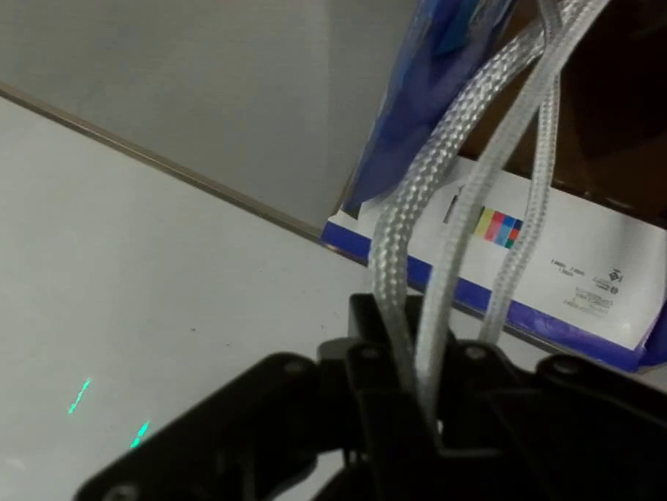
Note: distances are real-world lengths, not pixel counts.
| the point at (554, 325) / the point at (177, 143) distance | 218 mm |
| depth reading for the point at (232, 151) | 296 mm |
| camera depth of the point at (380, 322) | 148 mm |
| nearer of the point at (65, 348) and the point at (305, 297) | the point at (65, 348) |
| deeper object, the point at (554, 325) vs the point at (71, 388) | the point at (554, 325) |
